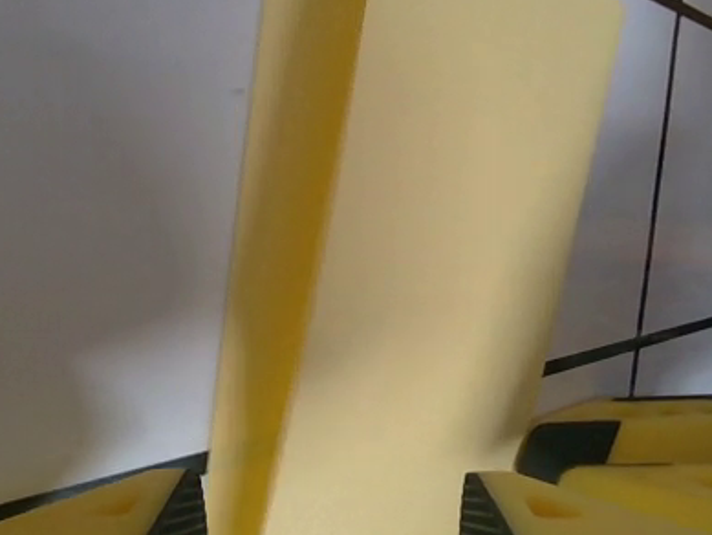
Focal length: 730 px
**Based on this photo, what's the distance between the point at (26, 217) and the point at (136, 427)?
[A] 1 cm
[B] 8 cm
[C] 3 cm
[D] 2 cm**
C

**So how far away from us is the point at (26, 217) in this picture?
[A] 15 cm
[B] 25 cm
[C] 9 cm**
C

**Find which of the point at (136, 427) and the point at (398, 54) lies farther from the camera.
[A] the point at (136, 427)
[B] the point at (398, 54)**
B

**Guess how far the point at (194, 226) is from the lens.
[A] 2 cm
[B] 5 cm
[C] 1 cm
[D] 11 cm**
D

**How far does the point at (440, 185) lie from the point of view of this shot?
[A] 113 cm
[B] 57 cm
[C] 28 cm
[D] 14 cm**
D

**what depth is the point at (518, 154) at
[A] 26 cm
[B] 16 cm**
B

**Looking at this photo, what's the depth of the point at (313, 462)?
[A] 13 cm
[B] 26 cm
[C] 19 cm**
A

